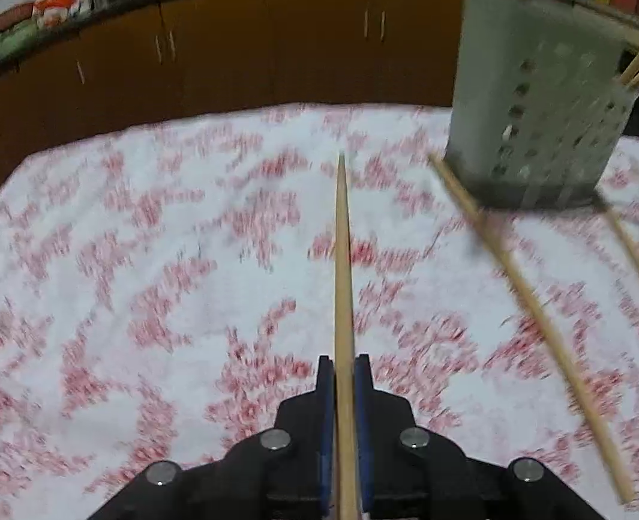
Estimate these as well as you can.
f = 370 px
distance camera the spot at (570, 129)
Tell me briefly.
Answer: The spot at (570, 129) appears at a camera distance of 18.5 centimetres.
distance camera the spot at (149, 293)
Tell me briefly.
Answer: The spot at (149, 293) appears at a camera distance of 19.6 centimetres.
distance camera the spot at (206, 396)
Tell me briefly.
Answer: The spot at (206, 396) appears at a camera distance of 15.3 centimetres.
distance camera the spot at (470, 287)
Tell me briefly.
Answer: The spot at (470, 287) appears at a camera distance of 18.9 centimetres.
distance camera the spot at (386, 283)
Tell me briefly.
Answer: The spot at (386, 283) appears at a camera distance of 19.4 centimetres.
